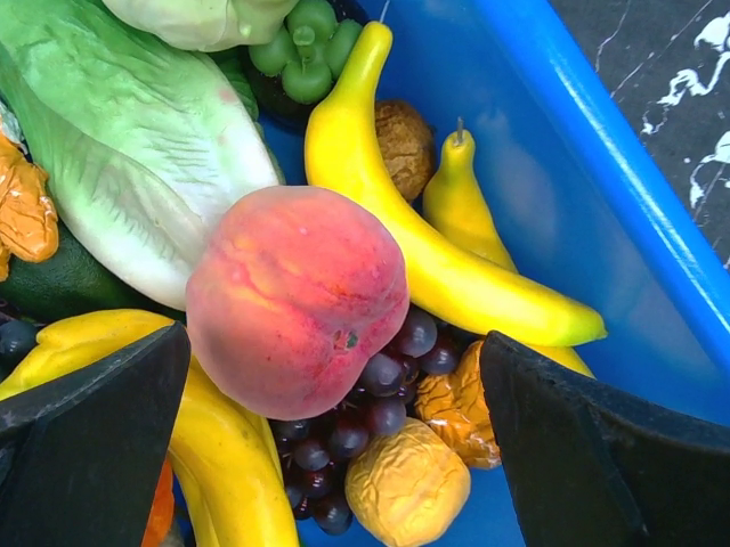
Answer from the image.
the surface at (546, 362) depth estimate: 0.116 m
the surface at (349, 365) z distance from camera: 0.165 m
spatial distance the surface at (546, 122) to the surface at (349, 365): 0.103 m
the surface at (284, 318) z-depth: 0.143 m
the surface at (220, 58) range from camera: 0.219 m
